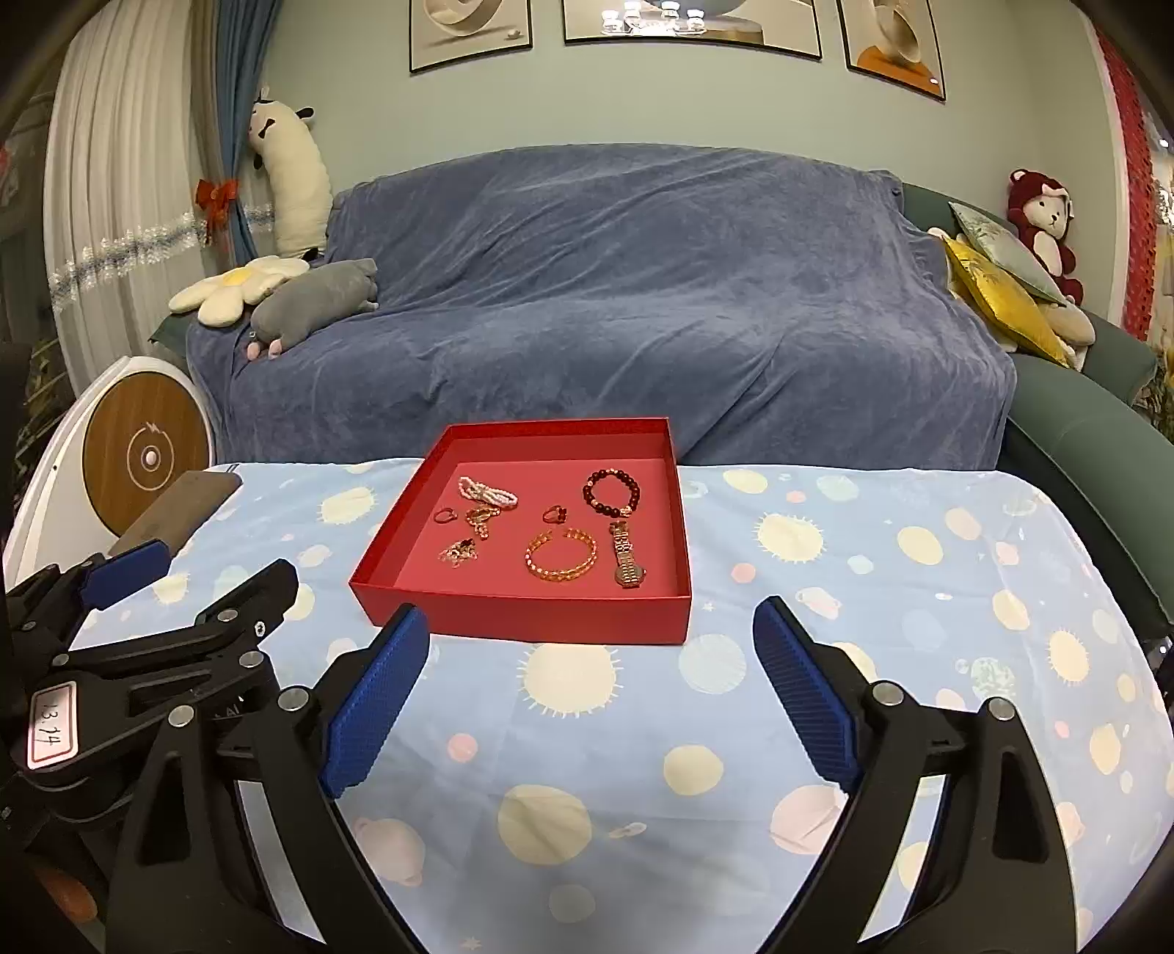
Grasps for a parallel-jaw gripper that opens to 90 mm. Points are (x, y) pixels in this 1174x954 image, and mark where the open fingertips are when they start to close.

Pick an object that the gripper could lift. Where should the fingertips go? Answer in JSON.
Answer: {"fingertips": [[601, 559], [645, 550]]}

